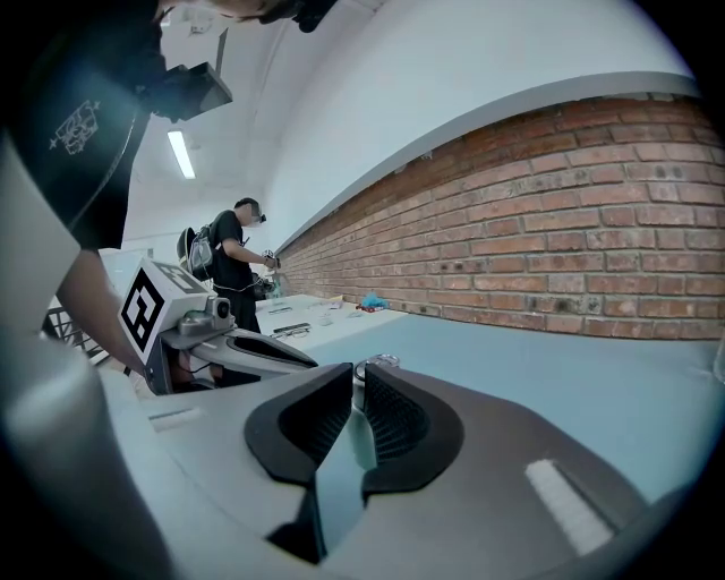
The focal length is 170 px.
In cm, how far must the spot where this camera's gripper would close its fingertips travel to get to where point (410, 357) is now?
35.2

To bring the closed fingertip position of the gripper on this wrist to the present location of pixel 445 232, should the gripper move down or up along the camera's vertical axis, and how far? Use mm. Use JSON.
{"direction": "up", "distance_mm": 254}

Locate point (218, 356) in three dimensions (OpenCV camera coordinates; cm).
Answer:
(-11.0, 5.3, 10.3)

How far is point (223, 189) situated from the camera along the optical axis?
2.851 m

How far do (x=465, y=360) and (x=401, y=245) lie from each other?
55.5cm

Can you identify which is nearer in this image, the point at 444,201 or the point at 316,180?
the point at 444,201

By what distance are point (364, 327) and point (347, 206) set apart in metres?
0.801

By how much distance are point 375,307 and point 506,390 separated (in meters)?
0.680

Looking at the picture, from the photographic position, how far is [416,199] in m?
0.659

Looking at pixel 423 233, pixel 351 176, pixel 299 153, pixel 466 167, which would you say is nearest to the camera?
pixel 466 167

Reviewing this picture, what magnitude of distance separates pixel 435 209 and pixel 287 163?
1999 millimetres

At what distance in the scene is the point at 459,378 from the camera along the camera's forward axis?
293 millimetres

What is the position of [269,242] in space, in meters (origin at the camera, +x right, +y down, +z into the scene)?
(-1.772, -0.831, 2.963)

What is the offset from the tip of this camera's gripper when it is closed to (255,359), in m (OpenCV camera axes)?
(-0.079, 0.006, 0.012)

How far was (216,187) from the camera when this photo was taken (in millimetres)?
2762

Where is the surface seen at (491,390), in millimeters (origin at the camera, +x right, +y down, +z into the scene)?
(234, 189, 239)

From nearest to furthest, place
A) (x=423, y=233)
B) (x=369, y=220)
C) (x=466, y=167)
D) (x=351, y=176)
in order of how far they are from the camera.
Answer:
(x=466, y=167) < (x=423, y=233) < (x=351, y=176) < (x=369, y=220)

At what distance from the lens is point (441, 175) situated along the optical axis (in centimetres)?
54.9

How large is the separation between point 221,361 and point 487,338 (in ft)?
1.906

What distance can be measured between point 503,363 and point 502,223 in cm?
40.3

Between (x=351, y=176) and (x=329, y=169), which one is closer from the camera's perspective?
(x=351, y=176)

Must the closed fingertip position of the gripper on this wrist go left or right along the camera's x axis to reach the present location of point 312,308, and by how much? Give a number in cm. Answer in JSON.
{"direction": "left", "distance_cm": 31.0}

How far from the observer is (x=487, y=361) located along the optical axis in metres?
0.321

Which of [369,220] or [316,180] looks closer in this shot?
[369,220]

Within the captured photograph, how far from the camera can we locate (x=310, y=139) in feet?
3.669

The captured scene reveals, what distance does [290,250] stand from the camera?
228.7cm

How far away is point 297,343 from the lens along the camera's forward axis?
54.1 centimetres
